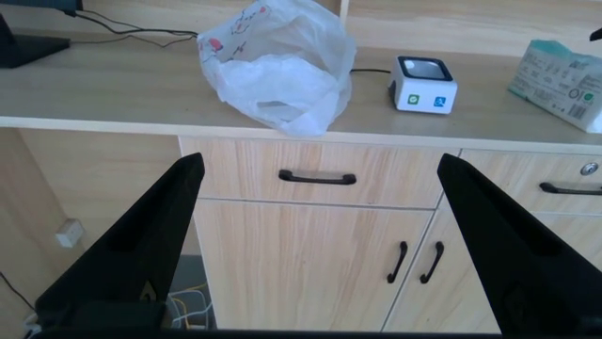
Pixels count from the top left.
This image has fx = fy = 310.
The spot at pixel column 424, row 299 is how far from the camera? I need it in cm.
76 cm
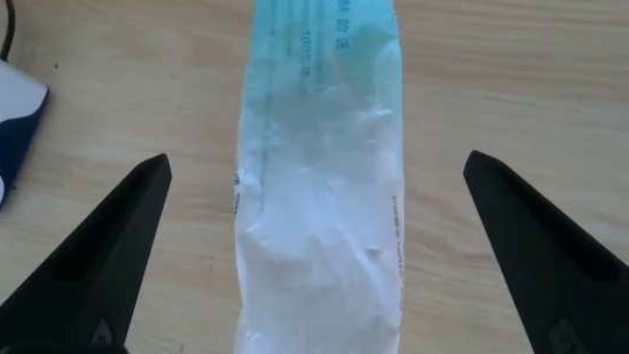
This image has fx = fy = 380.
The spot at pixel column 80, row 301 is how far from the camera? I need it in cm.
7 cm
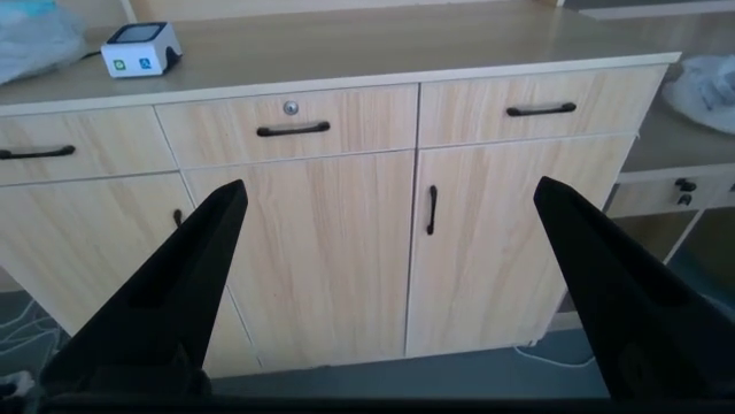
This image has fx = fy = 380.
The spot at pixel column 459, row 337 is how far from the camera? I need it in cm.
125 cm
